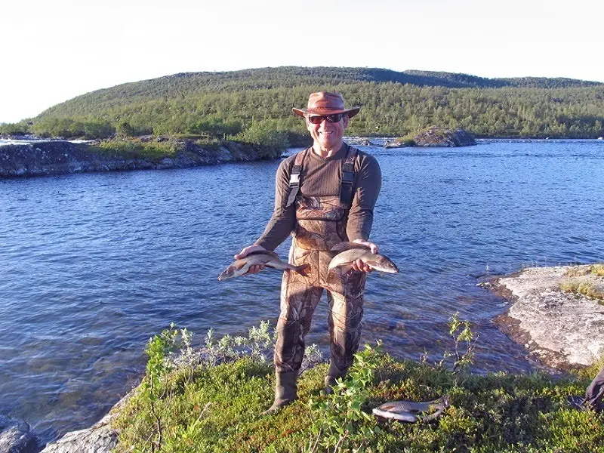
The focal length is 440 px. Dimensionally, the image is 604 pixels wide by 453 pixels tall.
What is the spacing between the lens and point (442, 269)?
16.7 m

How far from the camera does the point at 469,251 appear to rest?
19109 millimetres

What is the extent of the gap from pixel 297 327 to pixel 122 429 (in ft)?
9.57

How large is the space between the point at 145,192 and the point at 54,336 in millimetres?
23874

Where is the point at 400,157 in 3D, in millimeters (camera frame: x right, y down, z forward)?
(14556, -10206, 65500)

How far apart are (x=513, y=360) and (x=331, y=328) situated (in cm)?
679

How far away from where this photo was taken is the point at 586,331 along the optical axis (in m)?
10.9

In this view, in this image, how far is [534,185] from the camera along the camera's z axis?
3872 cm

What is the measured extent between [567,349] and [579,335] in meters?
0.65

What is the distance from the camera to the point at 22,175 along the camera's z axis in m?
40.1

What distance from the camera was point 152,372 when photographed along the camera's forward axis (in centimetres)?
435

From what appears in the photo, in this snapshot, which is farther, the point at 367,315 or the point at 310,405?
the point at 367,315

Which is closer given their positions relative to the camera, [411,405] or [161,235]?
[411,405]

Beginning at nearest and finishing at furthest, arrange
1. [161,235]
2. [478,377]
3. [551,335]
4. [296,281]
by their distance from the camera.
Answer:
[296,281]
[478,377]
[551,335]
[161,235]

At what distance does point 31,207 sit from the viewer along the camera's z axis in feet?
88.5

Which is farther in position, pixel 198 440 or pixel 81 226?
pixel 81 226

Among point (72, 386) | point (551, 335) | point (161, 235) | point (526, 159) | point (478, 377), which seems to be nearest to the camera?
point (478, 377)

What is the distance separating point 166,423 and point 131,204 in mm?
25150

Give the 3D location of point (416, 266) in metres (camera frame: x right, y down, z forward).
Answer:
(4.35, 1.54, 16.88)

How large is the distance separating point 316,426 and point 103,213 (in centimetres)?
2493

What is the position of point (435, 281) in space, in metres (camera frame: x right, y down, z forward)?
(4.60, 1.91, 15.30)

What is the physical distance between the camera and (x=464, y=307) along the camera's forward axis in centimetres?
1321

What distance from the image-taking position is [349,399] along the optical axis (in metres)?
3.81
